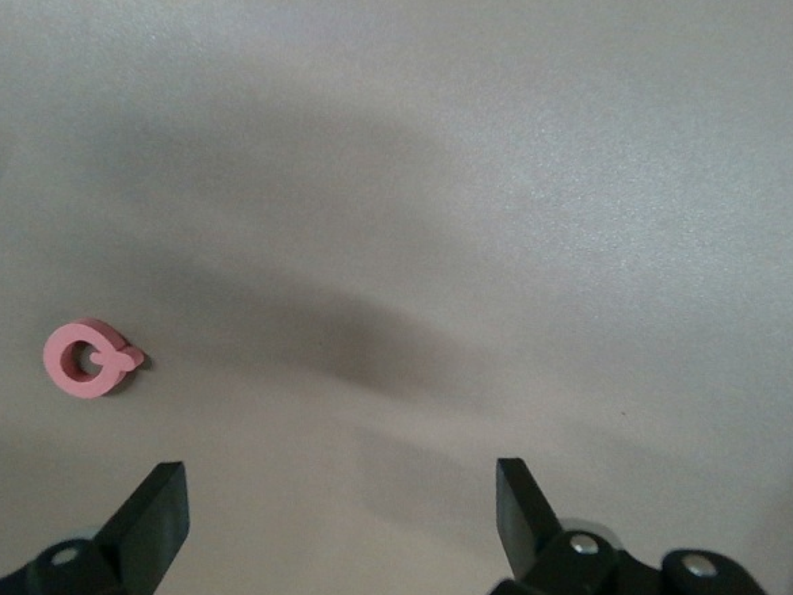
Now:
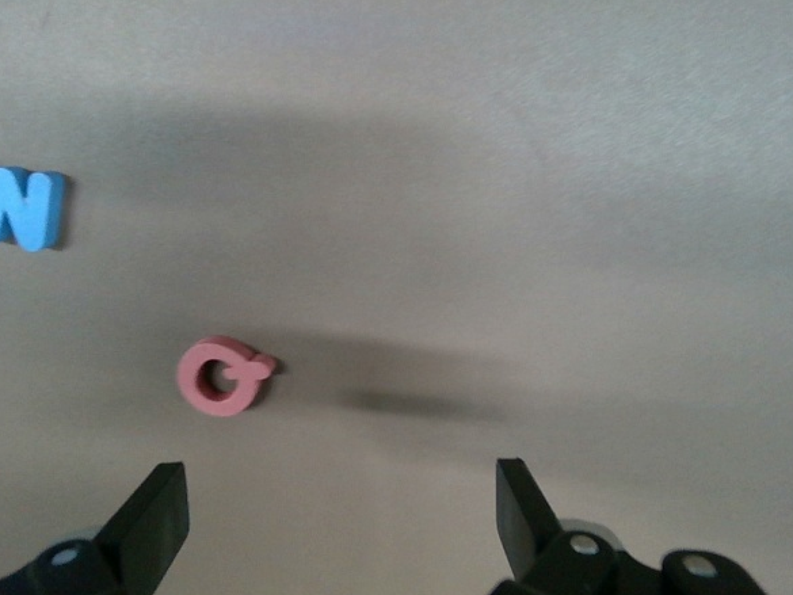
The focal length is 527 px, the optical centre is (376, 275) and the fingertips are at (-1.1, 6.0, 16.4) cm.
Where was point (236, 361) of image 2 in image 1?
[106, 348]
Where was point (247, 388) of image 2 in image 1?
[111, 376]
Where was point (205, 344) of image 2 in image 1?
[79, 325]
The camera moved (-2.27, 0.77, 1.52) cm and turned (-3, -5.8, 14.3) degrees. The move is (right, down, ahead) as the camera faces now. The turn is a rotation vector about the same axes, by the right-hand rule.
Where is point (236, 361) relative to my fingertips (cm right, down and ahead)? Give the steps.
Match in image 1: (106, 348)
Lens distortion: small
Corrected for the turn = (106, 348) rotated by (3, 5.8, -14.3) degrees = (193, 372)
Parallax in x = 193 - 236 = -43 px
Pixels from centre = 193 - 376 = -183 px
Depth = (focal length * move right - pixels from centre * move ahead) / parallax = (527 * (-2.27) - (-183) * 1.52) / (-43) = (-1196.29 - (-278.16)) / (-43) = -918.13 / (-43) = 21.4 cm
Right of the camera = (x - centre x) * depth / focal length = (236 - 376) * 21.4 / 527 = -5.7 cm
Down from the camera = (y - centre y) * depth / focal length = (361 - 275) * 21.4 / 527 = 3.5 cm
Offset = (right, down, depth) - fingertips = (-5.7, 3.5, 21.4) - (-1.1, 6.0, 16.4) = (-4.6, -2.5, 5.0) cm
Between the fingers? no
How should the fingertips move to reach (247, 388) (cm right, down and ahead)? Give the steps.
Match in image 1: (111, 376)
Lens distortion: small
Corrected for the turn = (111, 376) rotated by (3, 5.8, -14.3) degrees = (204, 397)
Parallax in x = 204 - 247 = -43 px
Pixels from centre = 204 - 376 = -172 px
Depth = (focal length * move right - pixels from centre * move ahead) / parallax = (527 * (-2.27) - (-172) * 1.52) / (-43) = (-1196.29 - (-261.44)) / (-43) = -934.85 / (-43) = 21.7 cm
Right of the camera = (x - centre x) * depth / focal length = (247 - 376) * 21.7 / 527 = -5.3 cm
Down from the camera = (y - centre y) * depth / focal length = (388 - 275) * 21.7 / 527 = 4.7 cm
Offset = (right, down, depth) - fingertips = (-5.3, 4.7, 21.7) - (-1.1, 6.0, 16.4) = (-4.2, -1.3, 5.3) cm
Between the fingers? no
